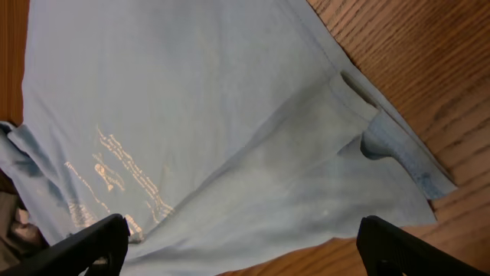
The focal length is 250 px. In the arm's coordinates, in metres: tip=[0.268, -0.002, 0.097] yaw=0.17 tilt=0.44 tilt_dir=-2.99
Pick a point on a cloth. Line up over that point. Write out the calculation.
Cloth: at (200, 119)
Spot straight below the gripper: (305, 130)
Gap right in the image ≈ -0.094 m
Gap up in the image ≈ -0.006 m (measured in the arm's xy plane; from this camera angle, the point appears above the landing spot)
Image right, in the arm's axes = (cos(yaw), sin(yaw)) = (cos(0.17), sin(0.17)) = (0.986, 0.169)
Image up, in the arm's axes = (-sin(yaw), cos(yaw)) = (-0.169, 0.986)
Move = gap right × image right + gap up × image up = -0.094 × (0.986, 0.169) + (-0.006) × (-0.169, 0.986) = (-0.092, -0.022) m
Goal = tip + move = (0.268, -0.002) + (-0.092, -0.022) = (0.176, -0.024) m
Length of the move = √((-0.092)² + (-0.022)²) = 0.095 m
Lined up before the move (within 0.02 m)? 0.095 ≥ 0.02, so no
